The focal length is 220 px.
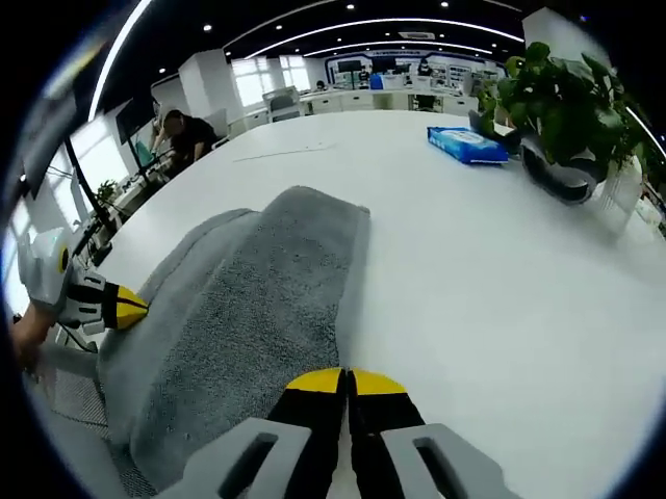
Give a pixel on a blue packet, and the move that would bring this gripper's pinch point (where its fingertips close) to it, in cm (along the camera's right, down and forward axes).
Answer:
[466, 143], offset (21.2, -27.2, 17.6)

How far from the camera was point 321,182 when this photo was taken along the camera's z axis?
1.047 feet

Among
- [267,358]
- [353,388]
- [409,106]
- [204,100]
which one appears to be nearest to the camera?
[353,388]

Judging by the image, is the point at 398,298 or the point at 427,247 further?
the point at 427,247

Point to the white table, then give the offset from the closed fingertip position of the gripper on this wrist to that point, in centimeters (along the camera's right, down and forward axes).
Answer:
(498, 260), offset (13.7, -5.9, 4.2)

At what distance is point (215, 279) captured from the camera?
15.4 centimetres

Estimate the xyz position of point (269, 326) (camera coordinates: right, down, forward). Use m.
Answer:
(-0.048, 0.041, 0.135)

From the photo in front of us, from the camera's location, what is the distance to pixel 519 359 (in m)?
0.11

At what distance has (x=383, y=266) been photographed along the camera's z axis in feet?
0.61

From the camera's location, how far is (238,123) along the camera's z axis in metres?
2.57

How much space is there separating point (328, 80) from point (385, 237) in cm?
667.4

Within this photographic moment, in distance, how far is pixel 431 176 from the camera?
0.29 m

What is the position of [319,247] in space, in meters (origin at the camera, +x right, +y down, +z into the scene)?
(-0.018, -0.013, 0.174)

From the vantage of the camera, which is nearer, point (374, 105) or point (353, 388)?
point (353, 388)

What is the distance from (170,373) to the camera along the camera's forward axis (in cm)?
11.0

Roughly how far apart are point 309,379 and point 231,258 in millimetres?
123

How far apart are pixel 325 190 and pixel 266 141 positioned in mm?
525

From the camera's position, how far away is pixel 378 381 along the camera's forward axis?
89 mm

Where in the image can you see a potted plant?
(567,114)

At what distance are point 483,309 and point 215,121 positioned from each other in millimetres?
2522
